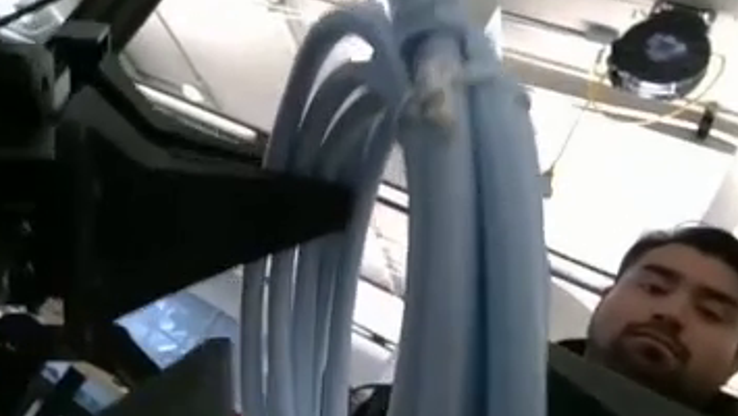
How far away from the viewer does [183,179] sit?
16.5 centimetres

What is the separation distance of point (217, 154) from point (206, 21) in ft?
14.928

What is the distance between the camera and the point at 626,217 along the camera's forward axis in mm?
3437

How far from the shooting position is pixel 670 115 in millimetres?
2973

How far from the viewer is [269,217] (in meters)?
0.175

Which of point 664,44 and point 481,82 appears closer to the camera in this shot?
point 481,82

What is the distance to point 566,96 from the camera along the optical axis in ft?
10.452

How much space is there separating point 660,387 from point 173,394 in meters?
0.957

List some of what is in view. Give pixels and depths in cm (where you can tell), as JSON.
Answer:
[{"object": "coil", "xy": [410, 340]}, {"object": "person", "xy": [676, 319], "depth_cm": 92.5}, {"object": "tie", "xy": [437, 69]}]

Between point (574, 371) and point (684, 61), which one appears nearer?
point (574, 371)

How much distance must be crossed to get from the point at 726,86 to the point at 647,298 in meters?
2.172

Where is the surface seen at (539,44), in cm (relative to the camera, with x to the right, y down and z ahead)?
(75.5, -73.0, 314.6)

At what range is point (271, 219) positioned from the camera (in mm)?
176

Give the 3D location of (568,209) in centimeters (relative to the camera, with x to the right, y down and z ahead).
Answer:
(101.4, 1.0, 357.3)

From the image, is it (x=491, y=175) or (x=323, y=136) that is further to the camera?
(x=323, y=136)

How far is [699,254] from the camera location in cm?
96.4

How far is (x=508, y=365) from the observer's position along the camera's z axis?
8.5cm

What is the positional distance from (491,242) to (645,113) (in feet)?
10.475
